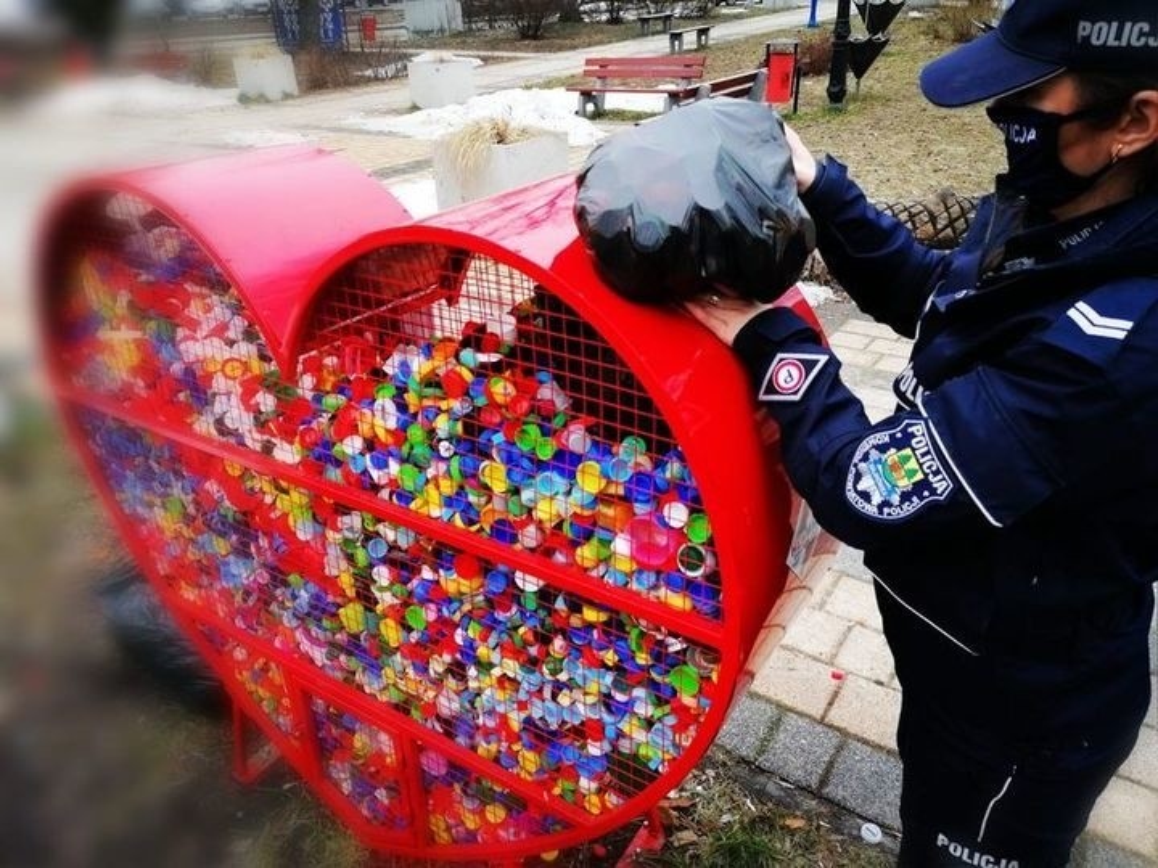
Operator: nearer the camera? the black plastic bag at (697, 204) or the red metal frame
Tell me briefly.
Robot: The black plastic bag is the nearer one.
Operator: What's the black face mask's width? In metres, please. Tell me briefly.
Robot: 0.16 metres wide.
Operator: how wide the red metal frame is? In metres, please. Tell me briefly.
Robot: 1.35 metres wide.
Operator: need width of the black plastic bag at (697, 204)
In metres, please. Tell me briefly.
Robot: It's about 0.30 metres across.
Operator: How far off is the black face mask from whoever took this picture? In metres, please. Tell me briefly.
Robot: The depth is 1.74 metres.
